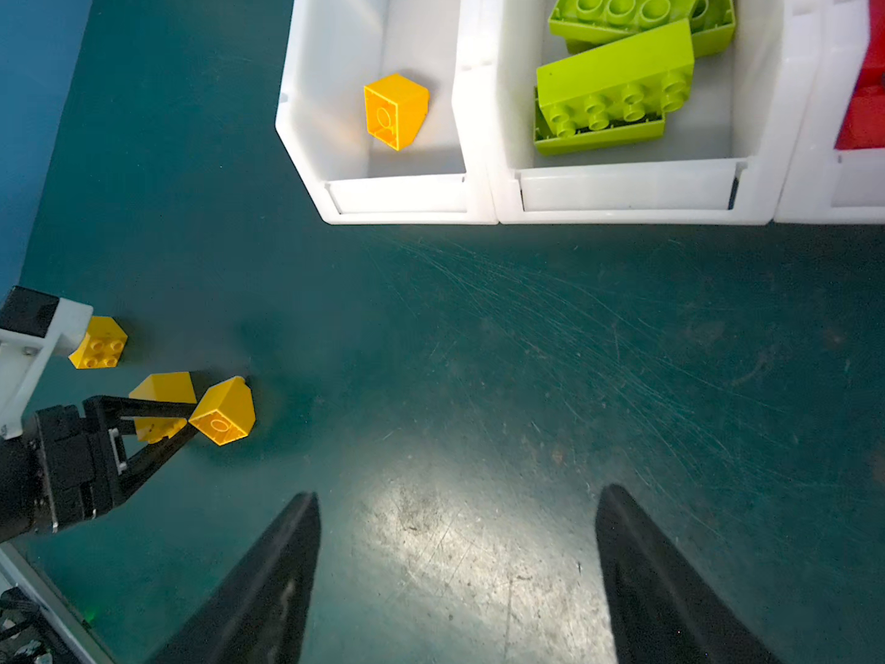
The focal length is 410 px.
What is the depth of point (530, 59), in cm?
22.7
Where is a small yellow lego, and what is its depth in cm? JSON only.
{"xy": [225, 414], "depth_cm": 30.1}
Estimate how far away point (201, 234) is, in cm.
37.2
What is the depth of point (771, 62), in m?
0.152
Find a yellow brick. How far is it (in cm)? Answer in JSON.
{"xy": [167, 386], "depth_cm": 32.6}
